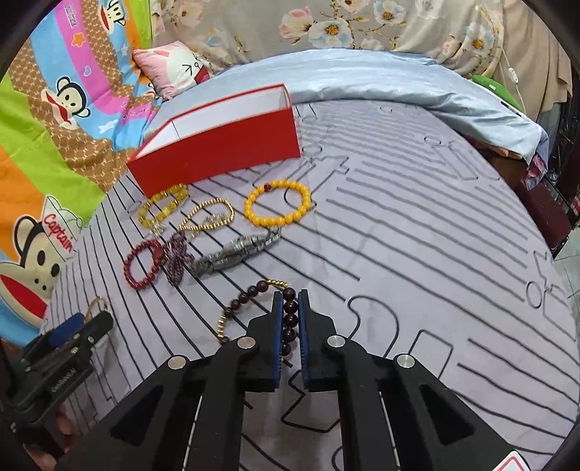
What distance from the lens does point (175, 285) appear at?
173 millimetres

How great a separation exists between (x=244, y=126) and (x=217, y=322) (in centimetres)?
19.5

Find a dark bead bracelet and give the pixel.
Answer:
(290,319)

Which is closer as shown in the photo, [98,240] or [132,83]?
[98,240]

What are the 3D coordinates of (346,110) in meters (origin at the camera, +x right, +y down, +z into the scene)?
(0.099, -0.239, 0.344)

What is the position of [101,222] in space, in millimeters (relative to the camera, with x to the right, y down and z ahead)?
(-310, -35, 269)

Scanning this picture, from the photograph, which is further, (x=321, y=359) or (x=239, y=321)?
(x=239, y=321)

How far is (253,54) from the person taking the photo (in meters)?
0.851

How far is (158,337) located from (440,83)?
841 millimetres

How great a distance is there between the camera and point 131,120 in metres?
0.468

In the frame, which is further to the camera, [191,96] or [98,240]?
[191,96]

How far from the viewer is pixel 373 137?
10.44 inches

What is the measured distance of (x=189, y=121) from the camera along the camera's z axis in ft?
1.152

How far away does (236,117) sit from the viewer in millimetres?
361

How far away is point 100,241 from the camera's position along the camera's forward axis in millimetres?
238

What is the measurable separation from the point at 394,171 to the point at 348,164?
5.3 cm

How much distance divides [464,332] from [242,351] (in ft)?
0.451

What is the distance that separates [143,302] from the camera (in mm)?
167
